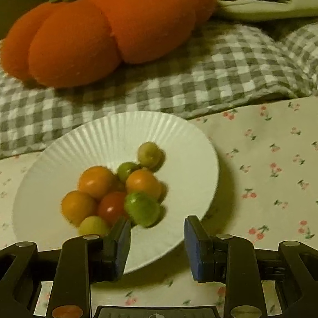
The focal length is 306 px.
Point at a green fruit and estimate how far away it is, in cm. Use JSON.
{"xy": [143, 208], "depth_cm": 25.5}
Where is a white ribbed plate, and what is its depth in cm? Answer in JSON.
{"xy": [84, 154], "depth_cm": 35.2}
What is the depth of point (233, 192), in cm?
29.3
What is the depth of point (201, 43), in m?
0.442
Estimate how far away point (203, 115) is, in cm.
37.0
